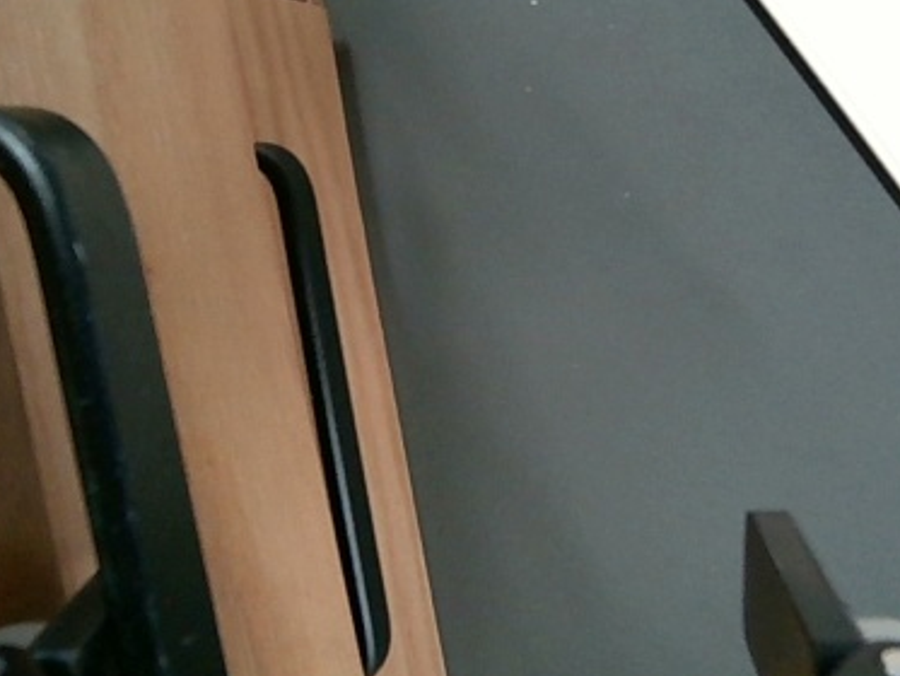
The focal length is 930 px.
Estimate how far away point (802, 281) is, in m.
0.362
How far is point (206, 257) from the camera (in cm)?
22.0
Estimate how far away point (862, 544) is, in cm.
36.5
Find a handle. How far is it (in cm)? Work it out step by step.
Pixel: (281, 167)
Edge pixels: (279, 146), (385, 657)
Size in the image = sqrt((385 - 279)**2 + (657 - 146)**2) = 522 px
Actual size ~ 15.6 cm
Distance from the camera = focal length * actual size / size in the image = 930 * 15.6 / 522 = 27.8 cm
